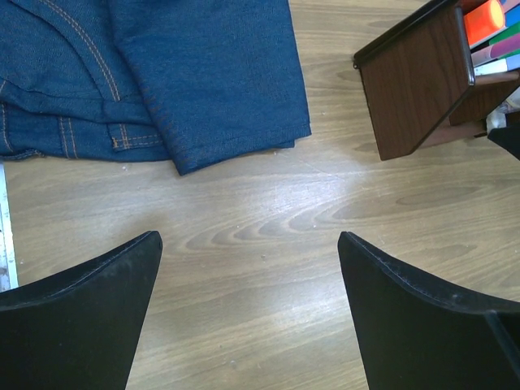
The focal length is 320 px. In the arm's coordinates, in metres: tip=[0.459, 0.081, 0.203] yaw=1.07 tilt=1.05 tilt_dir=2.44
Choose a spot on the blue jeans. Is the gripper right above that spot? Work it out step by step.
Blue jeans: pixel (192, 83)
Where the gripper would land: (196, 242)
Error right in the image ≈ -0.013 m
Error up in the image ≈ 0.145 m
Image right, in the arm's axes = (cos(yaw), sin(yaw)) = (cos(1.07), sin(1.07)) = (0.480, 0.877)
Image up, in the arm's axes = (-sin(yaw), cos(yaw)) = (-0.877, 0.480)
Move = error right × image right + error up × image up = -0.013 × (0.480, 0.877) + 0.145 × (-0.877, 0.480) = (-0.133, 0.058) m
Target = tip + move = (0.459, 0.081) + (-0.133, 0.058) = (0.326, 0.139) m
Length of the move = √((-0.133)² + 0.058²) = 0.145 m
Lined up (within 0.02 m)? 0.145 ≥ 0.02, so no
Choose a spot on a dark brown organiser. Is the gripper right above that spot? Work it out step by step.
Dark brown organiser: pixel (423, 89)
Where the gripper would land: (196, 242)
Error right in the image ≈ 0.213 m
Error up in the image ≈ 0.152 m
Image right, in the arm's axes = (cos(yaw), sin(yaw)) = (cos(1.07), sin(1.07)) = (0.480, 0.877)
Image up, in the arm's axes = (-sin(yaw), cos(yaw)) = (-0.877, 0.480)
Move = error right × image right + error up × image up = 0.213 × (0.480, 0.877) + 0.152 × (-0.877, 0.480) = (-0.031, 0.260) m
Target = tip + move = (0.459, 0.081) + (-0.031, 0.260) = (0.428, 0.341) m
Length of the move = √((-0.031)² + 0.260²) = 0.262 m
Lined up (within 0.02 m)? 0.262 ≥ 0.02, so no
